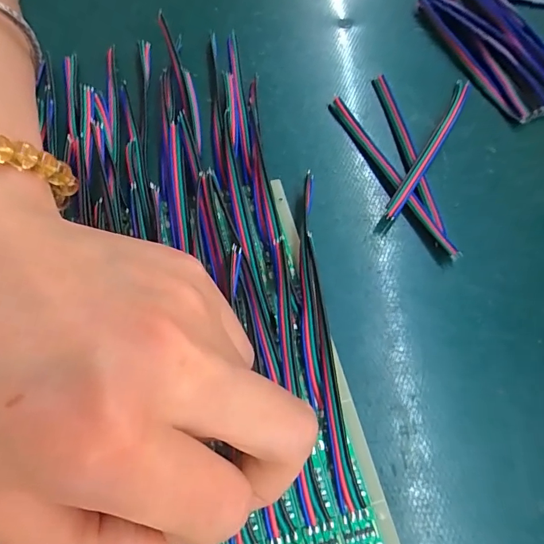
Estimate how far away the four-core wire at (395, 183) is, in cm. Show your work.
Endpoints: (331, 101), (454, 259)
Real size ≈ 8.9 cm
Size in pixels = √((454 - 331)² + (259 - 101)²) = 200 px
Focal length ≈ 420 px
Depth = focal length × real size / size in pixels = 420 × 8.9 / 200 = 18.7 cm
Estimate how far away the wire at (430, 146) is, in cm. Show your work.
Endpoints: (468, 81), (389, 221)
Real size ≈ 7.4 cm
Size in pixels = √((468 - 389)² + (221 - 81)²) = 161 px
Depth = focal length × real size / size in pixels = 420 × 7.4 / 161 = 19.3 cm
